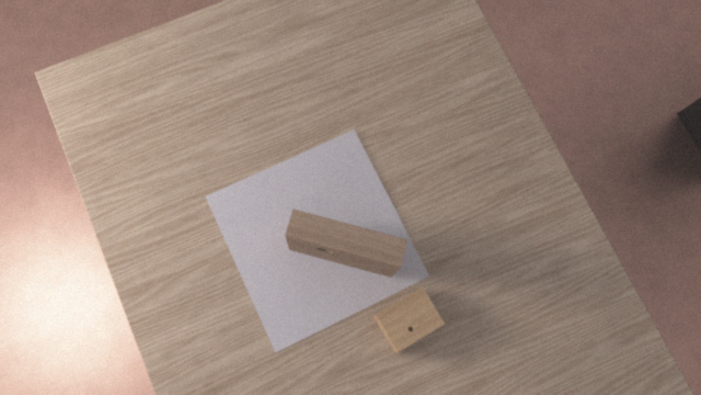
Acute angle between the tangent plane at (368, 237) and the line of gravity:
90 degrees
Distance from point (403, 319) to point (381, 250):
12.6cm
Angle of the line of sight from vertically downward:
14 degrees
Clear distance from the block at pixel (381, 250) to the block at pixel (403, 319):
3.6cm
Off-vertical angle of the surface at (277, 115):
90 degrees
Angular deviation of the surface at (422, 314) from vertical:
90 degrees
